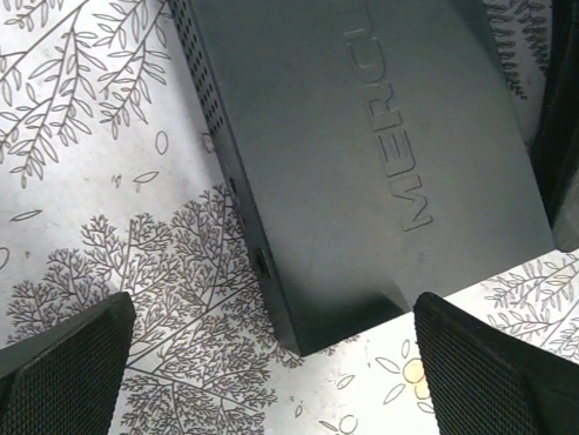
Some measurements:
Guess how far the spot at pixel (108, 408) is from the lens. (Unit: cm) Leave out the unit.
12.5
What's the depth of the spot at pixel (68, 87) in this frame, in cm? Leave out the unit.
15.5
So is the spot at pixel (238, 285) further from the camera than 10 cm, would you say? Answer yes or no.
yes
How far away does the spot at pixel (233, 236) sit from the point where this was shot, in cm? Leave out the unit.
16.7
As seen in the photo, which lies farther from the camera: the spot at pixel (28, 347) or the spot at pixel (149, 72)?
spot at pixel (149, 72)
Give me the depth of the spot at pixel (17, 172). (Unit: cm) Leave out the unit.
14.8
